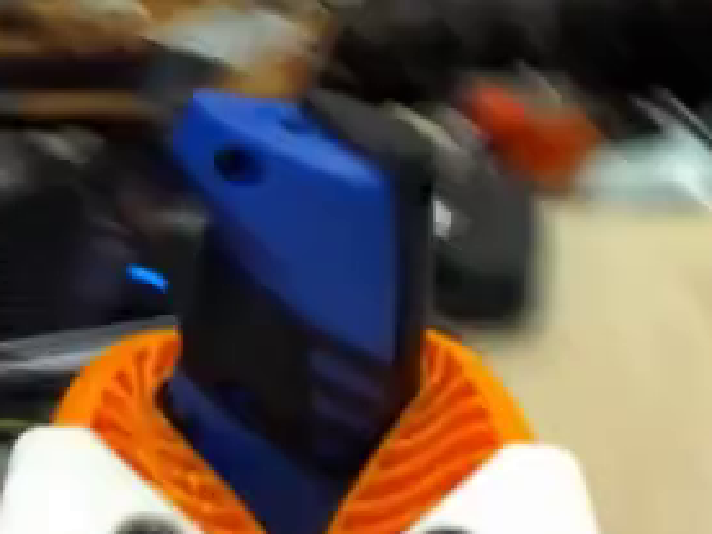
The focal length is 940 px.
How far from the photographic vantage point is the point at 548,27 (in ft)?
9.337

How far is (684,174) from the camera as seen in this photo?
971 mm

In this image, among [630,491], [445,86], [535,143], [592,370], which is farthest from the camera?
[445,86]

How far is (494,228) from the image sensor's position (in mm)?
798

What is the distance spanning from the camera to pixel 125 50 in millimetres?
1641

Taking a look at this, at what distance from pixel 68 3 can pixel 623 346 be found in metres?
1.526

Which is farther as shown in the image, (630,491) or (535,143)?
(535,143)

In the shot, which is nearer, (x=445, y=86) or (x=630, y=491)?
(x=630, y=491)

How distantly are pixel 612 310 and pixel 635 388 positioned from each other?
0.303 ft

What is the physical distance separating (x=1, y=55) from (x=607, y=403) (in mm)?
1396

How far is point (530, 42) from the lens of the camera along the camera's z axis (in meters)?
2.774

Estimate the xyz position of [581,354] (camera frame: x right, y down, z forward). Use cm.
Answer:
(17.2, 6.8, 74.4)

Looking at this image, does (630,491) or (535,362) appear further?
(535,362)

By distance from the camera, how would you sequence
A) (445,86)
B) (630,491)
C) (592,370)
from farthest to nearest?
1. (445,86)
2. (592,370)
3. (630,491)

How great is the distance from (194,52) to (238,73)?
13.5 centimetres

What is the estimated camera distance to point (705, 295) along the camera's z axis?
0.791 m

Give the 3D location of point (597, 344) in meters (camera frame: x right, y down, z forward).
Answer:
(0.186, 0.060, 0.754)

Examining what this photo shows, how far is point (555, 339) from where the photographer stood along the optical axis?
0.765 m

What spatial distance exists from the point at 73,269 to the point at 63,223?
9.6cm

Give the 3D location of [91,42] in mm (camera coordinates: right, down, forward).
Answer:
(-486, -413, 1699)

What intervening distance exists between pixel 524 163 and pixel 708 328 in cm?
44.2

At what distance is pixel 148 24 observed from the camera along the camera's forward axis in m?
1.742

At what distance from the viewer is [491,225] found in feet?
2.630
